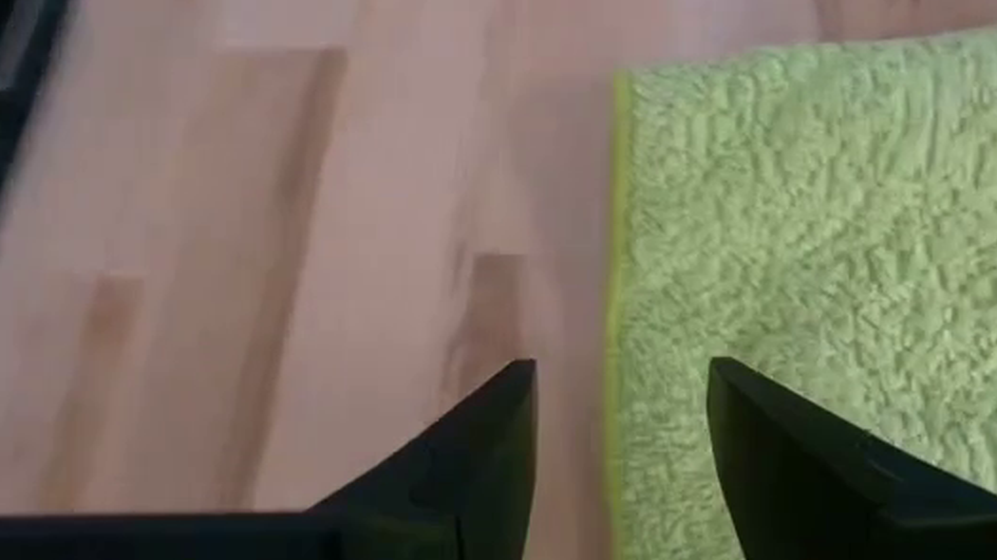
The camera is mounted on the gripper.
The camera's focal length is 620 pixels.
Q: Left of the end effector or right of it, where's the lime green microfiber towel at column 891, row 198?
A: right
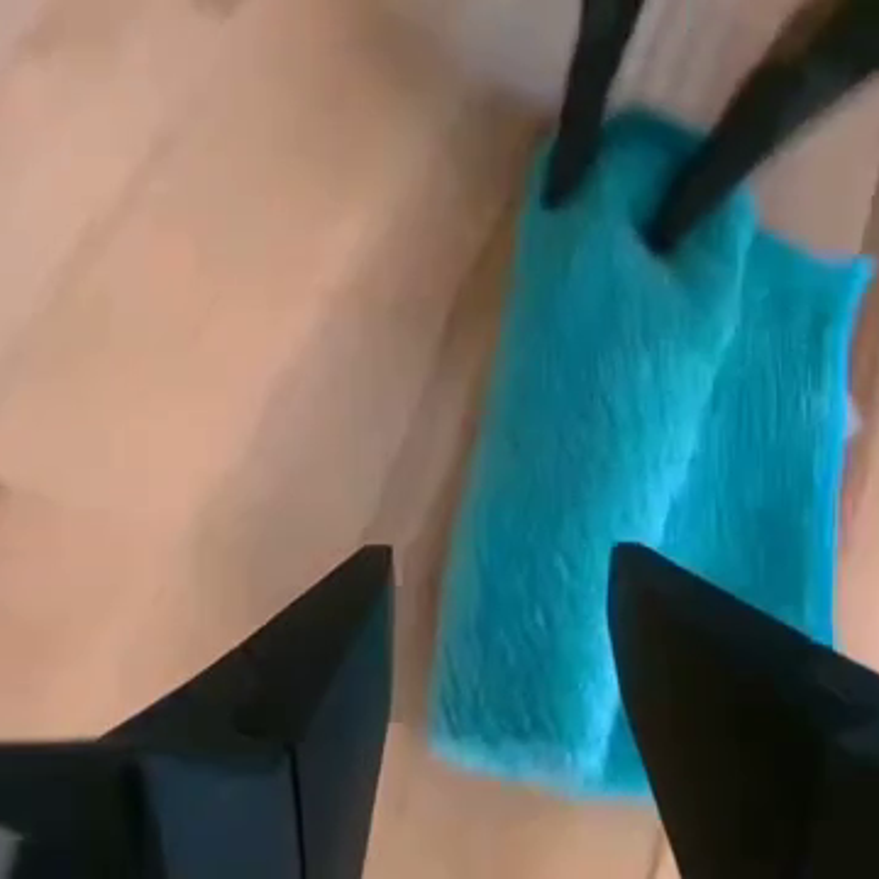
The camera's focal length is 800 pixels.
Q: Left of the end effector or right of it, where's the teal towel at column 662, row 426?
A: right
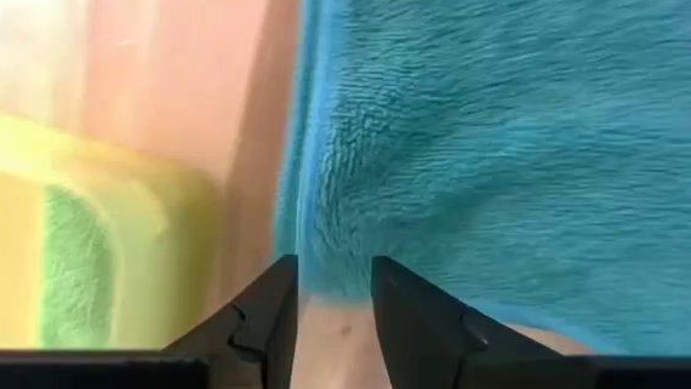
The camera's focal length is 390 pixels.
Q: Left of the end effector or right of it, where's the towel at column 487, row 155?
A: right
